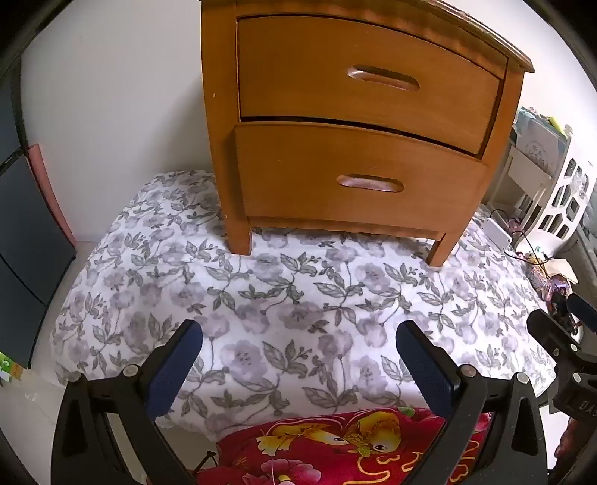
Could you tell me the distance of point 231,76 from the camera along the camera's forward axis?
0.209m

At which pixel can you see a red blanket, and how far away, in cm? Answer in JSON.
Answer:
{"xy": [336, 448], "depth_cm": 14.9}

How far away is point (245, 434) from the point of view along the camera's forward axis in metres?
0.221

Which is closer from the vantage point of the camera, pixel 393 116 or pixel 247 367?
pixel 393 116

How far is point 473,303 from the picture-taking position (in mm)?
381

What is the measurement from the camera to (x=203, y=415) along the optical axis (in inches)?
9.78

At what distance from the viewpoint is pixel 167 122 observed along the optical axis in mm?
564

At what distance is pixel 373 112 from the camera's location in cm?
24.6

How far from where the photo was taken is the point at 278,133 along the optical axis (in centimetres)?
25.6

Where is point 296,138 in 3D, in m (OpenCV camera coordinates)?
(-0.002, -0.147, 0.260)

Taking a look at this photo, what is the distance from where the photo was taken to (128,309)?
0.345 metres

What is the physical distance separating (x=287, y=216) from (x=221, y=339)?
0.727ft

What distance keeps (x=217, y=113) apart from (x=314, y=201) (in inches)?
7.49

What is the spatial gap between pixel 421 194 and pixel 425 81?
0.173 metres

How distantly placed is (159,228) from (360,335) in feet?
1.664

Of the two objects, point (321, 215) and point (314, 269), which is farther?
point (314, 269)

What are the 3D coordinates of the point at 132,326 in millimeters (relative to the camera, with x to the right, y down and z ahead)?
(-303, 128, 325)

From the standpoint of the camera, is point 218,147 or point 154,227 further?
point 154,227
